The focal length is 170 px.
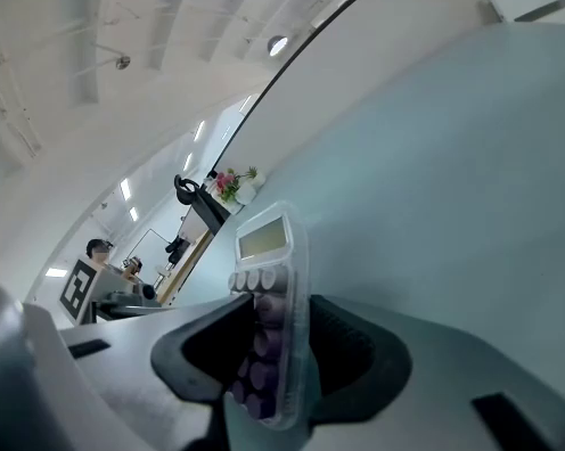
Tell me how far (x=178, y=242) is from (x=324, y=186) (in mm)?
2498

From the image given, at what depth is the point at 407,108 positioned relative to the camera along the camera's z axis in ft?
0.70

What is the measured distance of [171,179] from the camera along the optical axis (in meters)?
4.45

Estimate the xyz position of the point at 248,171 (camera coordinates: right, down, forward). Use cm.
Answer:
(-13.8, -21.8, 66.9)

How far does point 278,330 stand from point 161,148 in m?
3.10

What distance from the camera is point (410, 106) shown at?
208 millimetres

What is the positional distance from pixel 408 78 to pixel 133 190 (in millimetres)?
5151

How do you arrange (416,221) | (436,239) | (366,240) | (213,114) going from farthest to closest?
(213,114) → (366,240) → (416,221) → (436,239)

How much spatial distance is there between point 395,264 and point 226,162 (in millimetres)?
893

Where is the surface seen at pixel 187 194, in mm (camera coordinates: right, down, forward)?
(-579, -181, 957)

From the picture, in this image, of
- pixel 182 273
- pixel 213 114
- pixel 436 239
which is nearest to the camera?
pixel 436 239

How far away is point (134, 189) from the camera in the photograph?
11.434 feet

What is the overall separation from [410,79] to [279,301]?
0.49 metres

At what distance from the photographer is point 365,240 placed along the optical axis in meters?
0.15

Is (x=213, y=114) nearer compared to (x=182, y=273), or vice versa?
(x=182, y=273)

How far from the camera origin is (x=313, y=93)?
44.9 centimetres

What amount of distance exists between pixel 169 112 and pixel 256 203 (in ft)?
9.98

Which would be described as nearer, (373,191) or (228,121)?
(373,191)

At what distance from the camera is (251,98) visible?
3714 mm

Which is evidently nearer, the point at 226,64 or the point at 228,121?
the point at 226,64

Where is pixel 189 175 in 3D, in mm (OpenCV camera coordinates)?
(-2939, -1516, 4901)

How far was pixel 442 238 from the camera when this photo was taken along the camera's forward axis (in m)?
0.09

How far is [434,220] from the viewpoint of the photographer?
106mm
